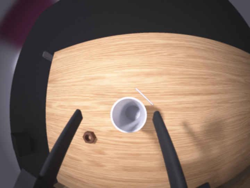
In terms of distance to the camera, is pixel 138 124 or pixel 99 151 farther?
pixel 99 151

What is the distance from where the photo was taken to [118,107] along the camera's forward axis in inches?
9.04

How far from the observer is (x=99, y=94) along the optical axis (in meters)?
0.32

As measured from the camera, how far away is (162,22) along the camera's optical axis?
1.19 metres

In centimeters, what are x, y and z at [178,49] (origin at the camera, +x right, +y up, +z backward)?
(19.9, 16.5, -30.0)

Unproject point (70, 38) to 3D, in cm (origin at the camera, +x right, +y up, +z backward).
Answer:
(-103.6, 103.6, -145.0)

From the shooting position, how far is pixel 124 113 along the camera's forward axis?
28.8 centimetres

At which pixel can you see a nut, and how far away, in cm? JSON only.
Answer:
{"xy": [87, 138], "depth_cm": 29.9}

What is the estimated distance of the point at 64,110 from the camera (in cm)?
34.1

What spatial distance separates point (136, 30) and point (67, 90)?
133.7 centimetres

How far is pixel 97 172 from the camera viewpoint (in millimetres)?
283

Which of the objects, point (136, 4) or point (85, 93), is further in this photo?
point (136, 4)

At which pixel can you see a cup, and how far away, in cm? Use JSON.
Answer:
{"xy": [128, 114], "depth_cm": 29.4}

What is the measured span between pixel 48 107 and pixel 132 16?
172.3 centimetres

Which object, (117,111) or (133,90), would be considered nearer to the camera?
(117,111)

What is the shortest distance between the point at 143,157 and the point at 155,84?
0.793 feet

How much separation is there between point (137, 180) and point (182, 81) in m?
0.38

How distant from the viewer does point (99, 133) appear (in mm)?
305

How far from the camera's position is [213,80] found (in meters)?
0.26
